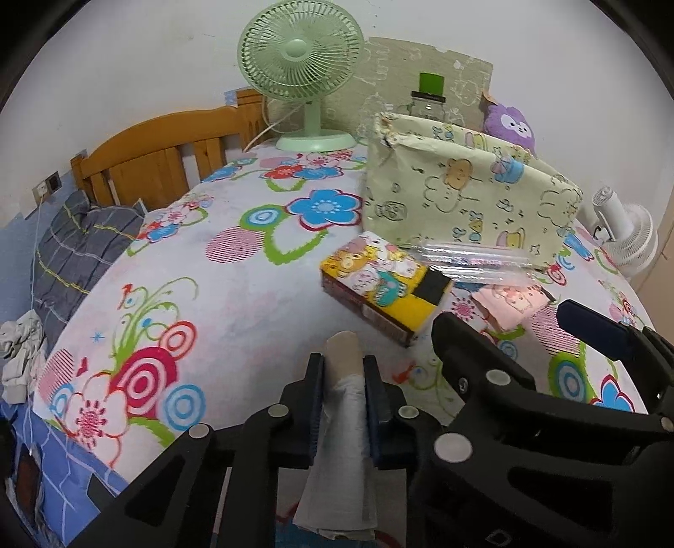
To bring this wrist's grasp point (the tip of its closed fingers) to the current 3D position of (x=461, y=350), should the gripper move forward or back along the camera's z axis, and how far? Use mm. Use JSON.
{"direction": "back", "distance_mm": 49}

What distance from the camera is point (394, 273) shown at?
0.520 ft

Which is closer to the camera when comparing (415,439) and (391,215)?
(415,439)

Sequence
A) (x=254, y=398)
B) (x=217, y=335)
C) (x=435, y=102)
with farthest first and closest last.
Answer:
(x=435, y=102), (x=217, y=335), (x=254, y=398)

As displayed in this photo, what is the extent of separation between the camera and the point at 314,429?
2.85 inches

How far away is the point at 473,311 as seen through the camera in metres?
0.167

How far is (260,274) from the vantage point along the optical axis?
0.625 ft

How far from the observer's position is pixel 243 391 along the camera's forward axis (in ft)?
0.411

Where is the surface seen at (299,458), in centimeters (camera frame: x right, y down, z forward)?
(-1.1, 4.6, 6.1)

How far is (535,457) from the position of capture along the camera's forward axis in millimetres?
33

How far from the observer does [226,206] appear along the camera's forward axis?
0.274 meters

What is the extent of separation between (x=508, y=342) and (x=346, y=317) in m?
0.113

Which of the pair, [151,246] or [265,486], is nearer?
[265,486]

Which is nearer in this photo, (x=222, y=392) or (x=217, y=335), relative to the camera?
(x=222, y=392)

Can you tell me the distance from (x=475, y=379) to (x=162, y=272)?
236 mm

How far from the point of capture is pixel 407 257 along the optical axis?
16.6cm

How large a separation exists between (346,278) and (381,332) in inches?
1.54

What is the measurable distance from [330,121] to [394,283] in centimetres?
58.8

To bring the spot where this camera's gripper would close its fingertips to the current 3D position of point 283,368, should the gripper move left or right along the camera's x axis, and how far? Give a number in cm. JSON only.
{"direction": "left", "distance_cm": 3.1}

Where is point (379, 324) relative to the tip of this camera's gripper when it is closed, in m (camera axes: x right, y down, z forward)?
(0.023, -0.017, 0.019)

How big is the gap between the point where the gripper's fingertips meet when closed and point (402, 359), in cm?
3.8

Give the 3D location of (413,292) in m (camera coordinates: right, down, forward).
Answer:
(0.043, -0.001, 0.146)

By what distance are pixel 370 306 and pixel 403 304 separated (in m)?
0.019

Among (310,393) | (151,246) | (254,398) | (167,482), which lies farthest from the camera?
(151,246)

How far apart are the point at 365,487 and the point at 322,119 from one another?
2.286 ft

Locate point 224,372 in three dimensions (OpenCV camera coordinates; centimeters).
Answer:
(-6.5, 4.4, 13.3)

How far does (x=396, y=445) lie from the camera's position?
63 millimetres
